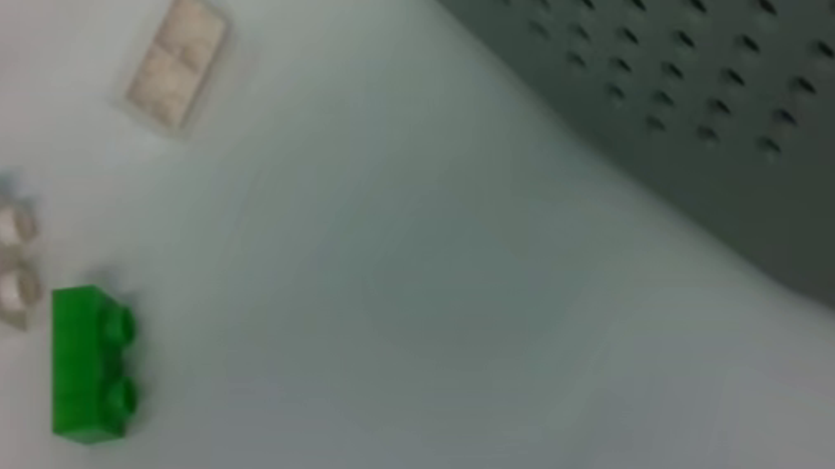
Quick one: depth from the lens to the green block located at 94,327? The depth is 21.4 cm.
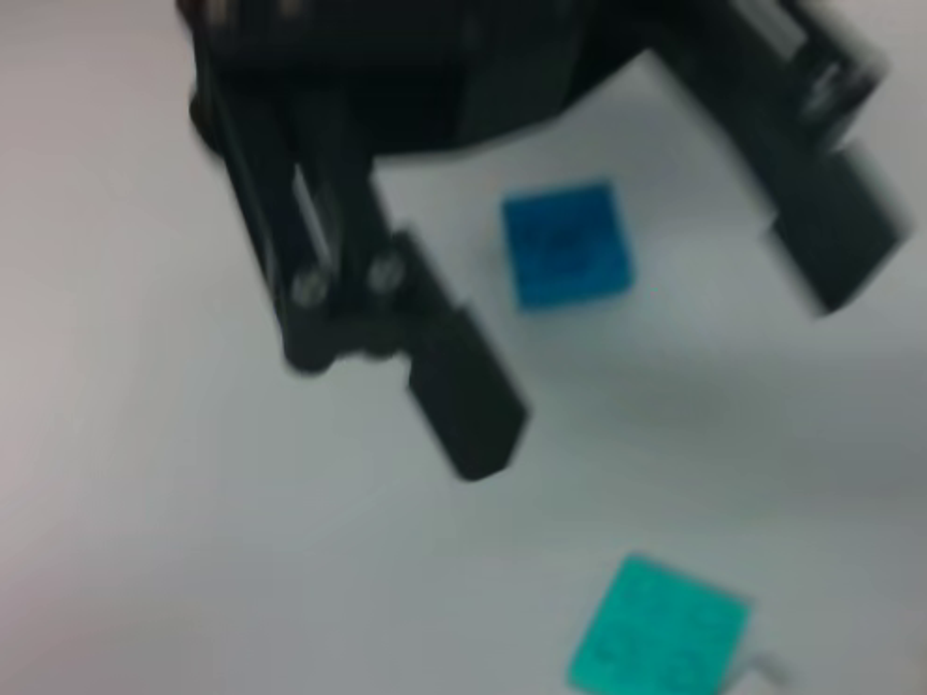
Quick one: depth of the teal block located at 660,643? The depth is 24.8 cm.
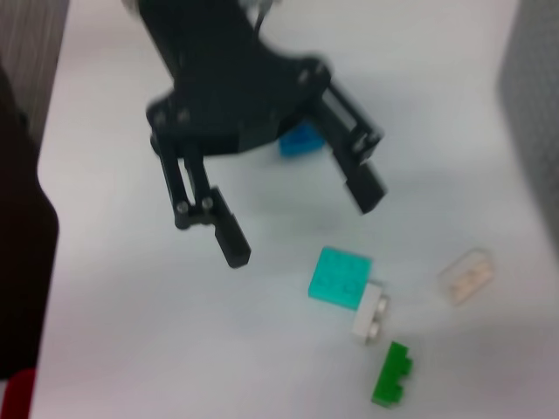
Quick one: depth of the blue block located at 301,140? The depth is 36.6 cm.
